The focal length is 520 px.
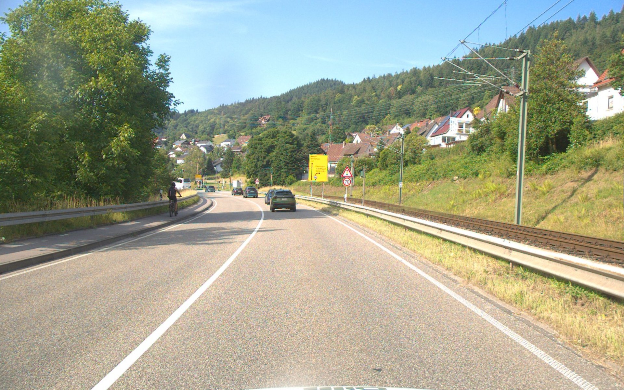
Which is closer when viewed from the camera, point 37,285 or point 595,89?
point 37,285

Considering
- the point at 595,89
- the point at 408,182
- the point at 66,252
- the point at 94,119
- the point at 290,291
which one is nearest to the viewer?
the point at 290,291

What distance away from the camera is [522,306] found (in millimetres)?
6584

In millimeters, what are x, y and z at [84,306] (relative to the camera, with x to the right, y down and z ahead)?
(-2906, 1368, 6547)

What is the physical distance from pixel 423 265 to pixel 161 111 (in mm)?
22560

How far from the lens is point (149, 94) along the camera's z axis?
88.7ft

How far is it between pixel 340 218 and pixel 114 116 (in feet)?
38.5

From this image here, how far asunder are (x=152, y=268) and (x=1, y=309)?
11.4 feet

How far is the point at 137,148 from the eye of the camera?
25.0 meters

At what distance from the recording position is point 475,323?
5919mm

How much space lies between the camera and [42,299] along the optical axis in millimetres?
7076

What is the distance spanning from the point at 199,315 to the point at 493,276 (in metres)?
4.38

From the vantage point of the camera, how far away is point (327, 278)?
28.9 ft

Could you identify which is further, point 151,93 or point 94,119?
point 151,93

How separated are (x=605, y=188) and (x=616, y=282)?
2095cm

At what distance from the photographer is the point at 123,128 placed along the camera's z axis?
24.1 m

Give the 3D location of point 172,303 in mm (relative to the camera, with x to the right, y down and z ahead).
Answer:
(-1883, 1385, 6818)

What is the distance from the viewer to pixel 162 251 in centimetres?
1276

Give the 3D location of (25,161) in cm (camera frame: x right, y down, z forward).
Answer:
(-842, -85, 1515)

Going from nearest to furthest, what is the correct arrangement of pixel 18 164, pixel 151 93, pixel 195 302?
pixel 195 302
pixel 18 164
pixel 151 93

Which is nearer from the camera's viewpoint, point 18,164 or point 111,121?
point 18,164

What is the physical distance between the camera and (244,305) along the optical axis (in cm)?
677

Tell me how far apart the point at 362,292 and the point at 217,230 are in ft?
39.6
